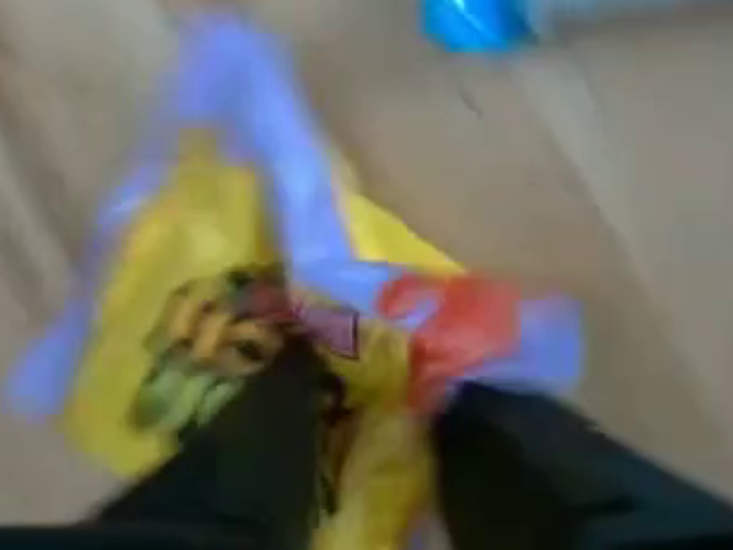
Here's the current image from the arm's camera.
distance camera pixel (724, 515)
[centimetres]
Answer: Close to 6.4 cm.
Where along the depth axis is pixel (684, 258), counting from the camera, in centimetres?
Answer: The camera is 10.5 cm from pixel (684, 258).
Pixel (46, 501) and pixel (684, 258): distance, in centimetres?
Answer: I get 12.9 cm.
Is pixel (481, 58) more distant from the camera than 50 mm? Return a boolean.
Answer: true
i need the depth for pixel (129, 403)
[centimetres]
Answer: 11.1 cm from the camera.
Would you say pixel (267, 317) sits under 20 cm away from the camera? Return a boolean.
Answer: true
